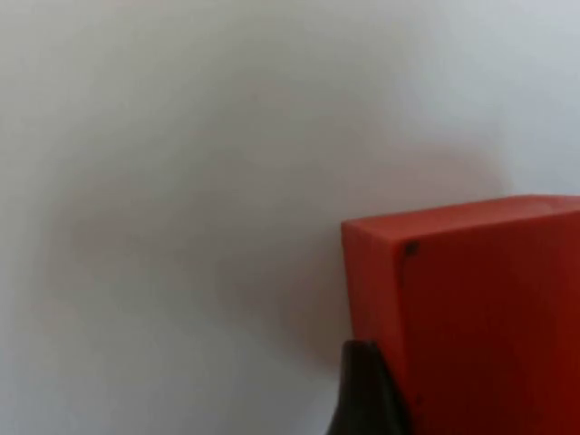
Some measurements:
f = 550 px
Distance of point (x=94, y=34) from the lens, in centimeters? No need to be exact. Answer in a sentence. The range from the camera to point (x=94, y=34) is 14 cm.
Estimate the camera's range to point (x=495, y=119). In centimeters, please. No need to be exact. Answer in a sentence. From the lens, point (x=495, y=119) is about 15 cm away.
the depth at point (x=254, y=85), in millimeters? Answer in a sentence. Measured from the camera, point (x=254, y=85) is 144 mm away.
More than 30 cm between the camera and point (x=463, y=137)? No
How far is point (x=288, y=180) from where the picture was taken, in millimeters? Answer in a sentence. Along the camera's viewing axis, point (x=288, y=180) is 148 mm out.
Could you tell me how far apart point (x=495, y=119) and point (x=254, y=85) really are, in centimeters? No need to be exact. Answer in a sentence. Point (x=495, y=119) and point (x=254, y=85) are 7 cm apart.
